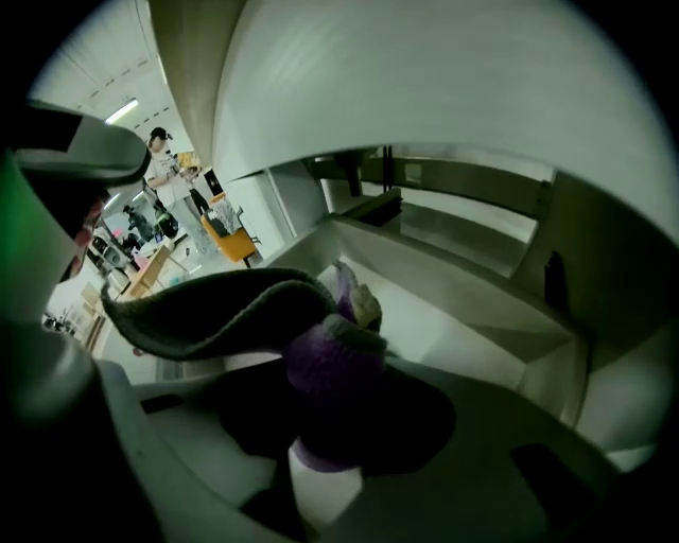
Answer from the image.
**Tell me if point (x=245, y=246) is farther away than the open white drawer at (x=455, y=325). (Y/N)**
Y.

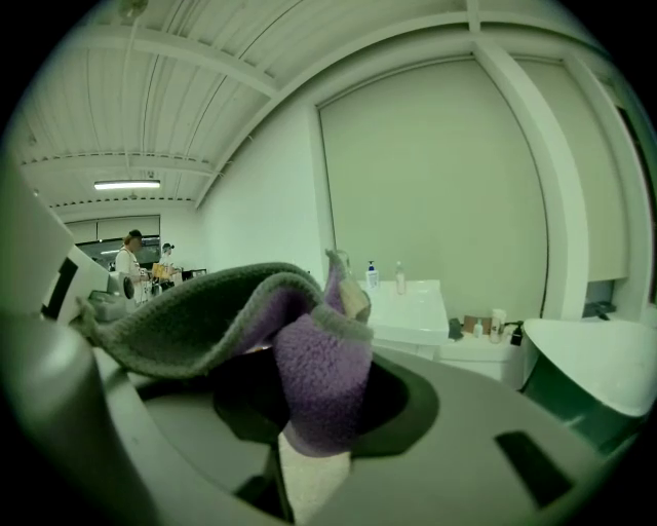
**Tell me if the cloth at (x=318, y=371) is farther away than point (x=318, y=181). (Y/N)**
N.

